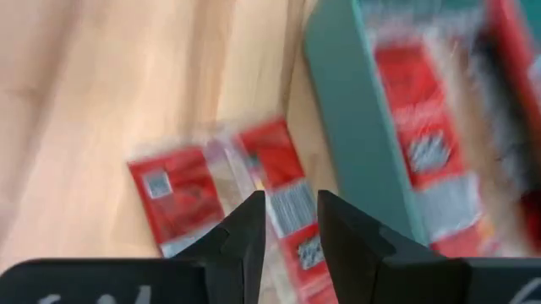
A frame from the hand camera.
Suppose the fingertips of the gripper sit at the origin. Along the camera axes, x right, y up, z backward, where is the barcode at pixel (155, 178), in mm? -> (-81, 3, -58)
